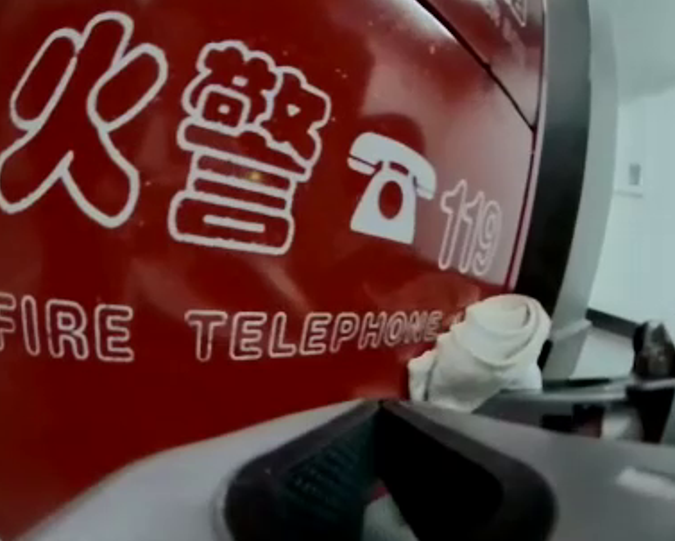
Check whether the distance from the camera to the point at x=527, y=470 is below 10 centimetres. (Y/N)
Y
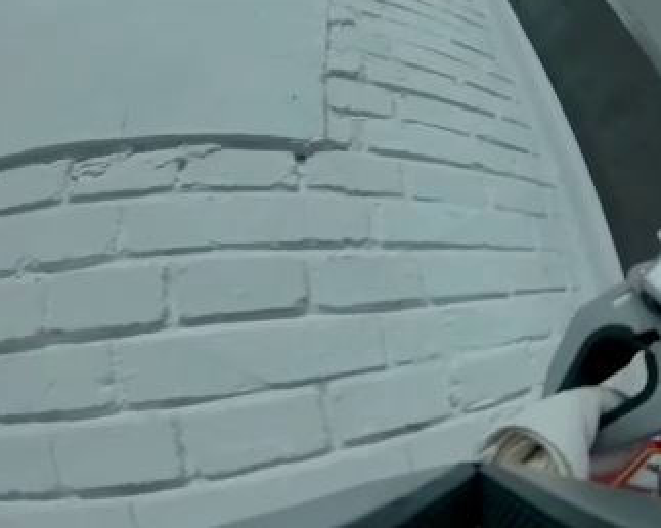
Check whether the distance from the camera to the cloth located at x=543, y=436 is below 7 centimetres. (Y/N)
N
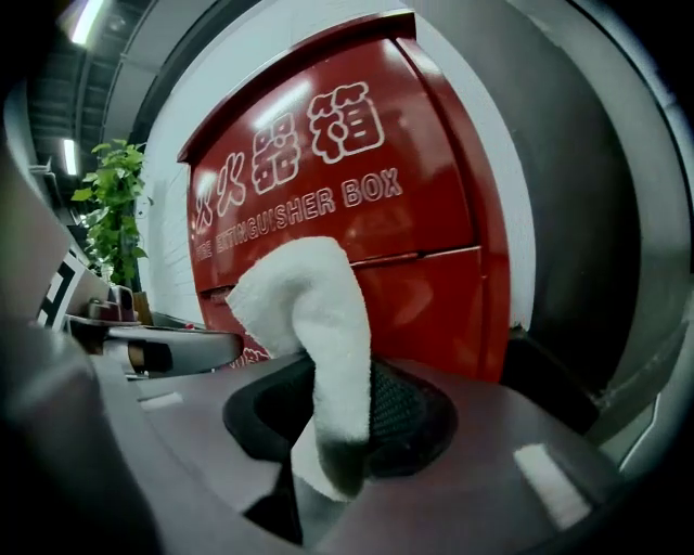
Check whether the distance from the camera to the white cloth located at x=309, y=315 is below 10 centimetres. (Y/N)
Y
